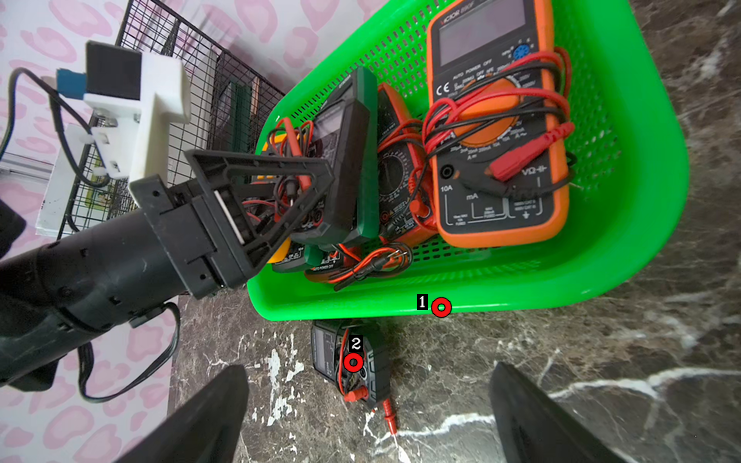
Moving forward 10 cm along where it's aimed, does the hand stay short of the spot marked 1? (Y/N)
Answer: N
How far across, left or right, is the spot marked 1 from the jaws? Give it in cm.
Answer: right by 4.7 cm
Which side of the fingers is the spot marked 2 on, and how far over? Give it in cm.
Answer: left by 1.5 cm
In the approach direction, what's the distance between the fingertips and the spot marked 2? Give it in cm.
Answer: 10.6 cm
